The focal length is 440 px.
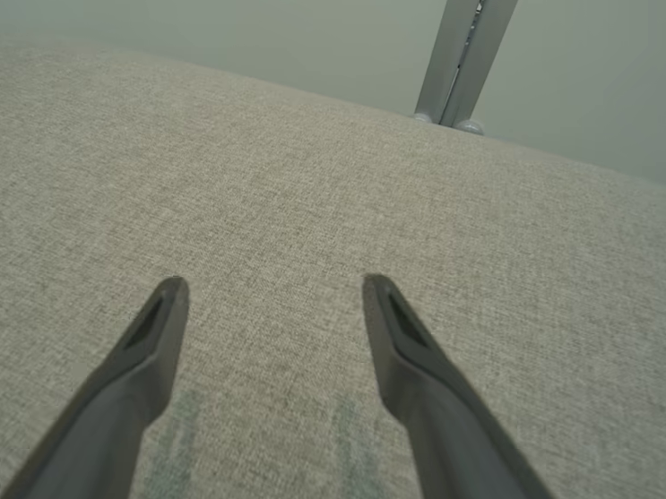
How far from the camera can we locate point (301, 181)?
0.197m

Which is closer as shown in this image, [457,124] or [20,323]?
[20,323]

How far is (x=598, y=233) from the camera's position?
0.209 metres

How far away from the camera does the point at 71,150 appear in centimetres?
18.7

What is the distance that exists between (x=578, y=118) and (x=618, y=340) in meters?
0.429

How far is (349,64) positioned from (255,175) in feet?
1.258

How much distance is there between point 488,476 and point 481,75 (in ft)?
1.704

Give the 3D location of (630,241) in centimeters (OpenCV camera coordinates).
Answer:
(12.6, -0.3, 20.9)

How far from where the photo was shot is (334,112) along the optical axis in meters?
0.256

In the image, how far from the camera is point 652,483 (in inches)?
4.95

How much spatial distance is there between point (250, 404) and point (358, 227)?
0.086 meters

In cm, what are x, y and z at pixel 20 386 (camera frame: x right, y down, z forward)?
(-8.5, 3.8, 10.7)

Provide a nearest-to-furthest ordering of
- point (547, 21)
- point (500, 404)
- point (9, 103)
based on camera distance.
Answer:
point (500, 404) → point (9, 103) → point (547, 21)

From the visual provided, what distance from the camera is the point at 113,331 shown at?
124 mm

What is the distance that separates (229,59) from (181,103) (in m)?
0.359

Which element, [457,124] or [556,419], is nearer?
[556,419]

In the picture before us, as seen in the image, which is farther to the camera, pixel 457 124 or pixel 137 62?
pixel 457 124

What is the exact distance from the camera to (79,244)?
147mm

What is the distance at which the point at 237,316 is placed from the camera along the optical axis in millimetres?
137

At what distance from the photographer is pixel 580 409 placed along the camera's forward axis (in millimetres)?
137

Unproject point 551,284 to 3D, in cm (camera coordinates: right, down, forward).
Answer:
(7.9, 1.3, 17.5)

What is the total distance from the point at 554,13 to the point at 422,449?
50.6 cm

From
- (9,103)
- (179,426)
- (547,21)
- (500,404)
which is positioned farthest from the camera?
(547,21)
